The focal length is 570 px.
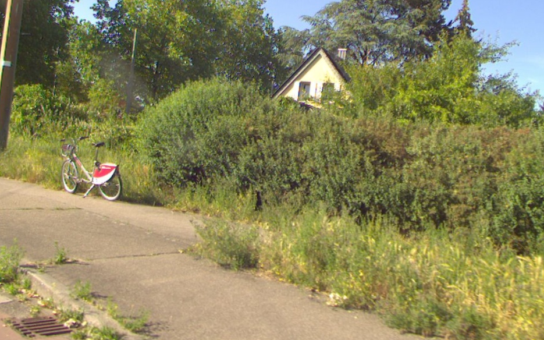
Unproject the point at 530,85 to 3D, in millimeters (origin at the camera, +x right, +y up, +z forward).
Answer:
(6859, 2154, 15449)

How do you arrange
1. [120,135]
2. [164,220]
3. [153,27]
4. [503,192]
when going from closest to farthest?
[503,192] < [164,220] < [120,135] < [153,27]

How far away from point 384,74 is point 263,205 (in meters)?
6.91

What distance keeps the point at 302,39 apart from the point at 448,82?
3363cm

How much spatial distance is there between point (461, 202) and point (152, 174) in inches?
226

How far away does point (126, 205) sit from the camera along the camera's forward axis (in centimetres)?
1057

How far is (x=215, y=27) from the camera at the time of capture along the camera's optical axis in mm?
55184

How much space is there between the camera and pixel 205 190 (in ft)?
35.0

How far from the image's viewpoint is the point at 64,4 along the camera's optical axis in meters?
55.0

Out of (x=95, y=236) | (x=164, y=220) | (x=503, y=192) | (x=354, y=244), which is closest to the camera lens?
(x=354, y=244)

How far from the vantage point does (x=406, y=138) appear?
10093mm

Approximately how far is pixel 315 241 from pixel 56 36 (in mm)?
41516

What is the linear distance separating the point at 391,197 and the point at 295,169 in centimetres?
178

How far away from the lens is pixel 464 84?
13984mm

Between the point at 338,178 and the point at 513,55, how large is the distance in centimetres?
675

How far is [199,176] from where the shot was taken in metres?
11.2

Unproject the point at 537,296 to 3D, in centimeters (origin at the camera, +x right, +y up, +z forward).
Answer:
(219, -101, 487)

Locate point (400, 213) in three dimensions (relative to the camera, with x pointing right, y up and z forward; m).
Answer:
(2.01, -0.66, 9.10)

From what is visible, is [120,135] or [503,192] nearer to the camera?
[503,192]

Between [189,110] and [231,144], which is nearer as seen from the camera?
[231,144]

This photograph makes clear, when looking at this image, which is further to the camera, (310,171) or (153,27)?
(153,27)

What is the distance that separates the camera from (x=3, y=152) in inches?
538

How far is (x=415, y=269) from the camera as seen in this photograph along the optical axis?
5.53m
